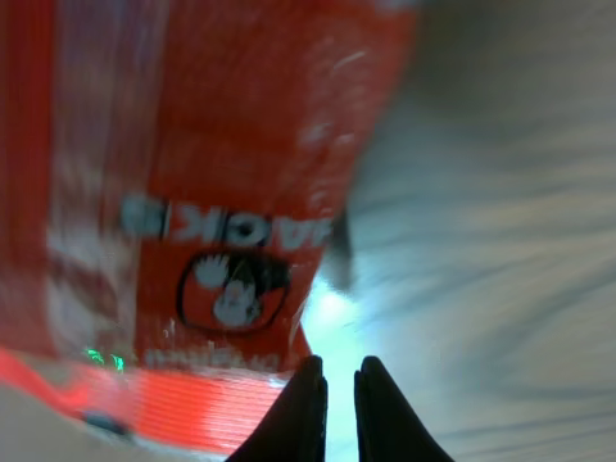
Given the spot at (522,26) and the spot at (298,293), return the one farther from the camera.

spot at (298,293)

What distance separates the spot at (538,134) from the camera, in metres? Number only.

0.09

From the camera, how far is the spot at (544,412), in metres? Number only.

0.15

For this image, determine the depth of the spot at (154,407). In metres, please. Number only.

0.12

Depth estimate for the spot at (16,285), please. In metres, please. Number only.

0.10

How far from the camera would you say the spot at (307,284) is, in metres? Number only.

0.10

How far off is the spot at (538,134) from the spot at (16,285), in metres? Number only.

0.13

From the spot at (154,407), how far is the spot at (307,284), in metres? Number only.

0.06

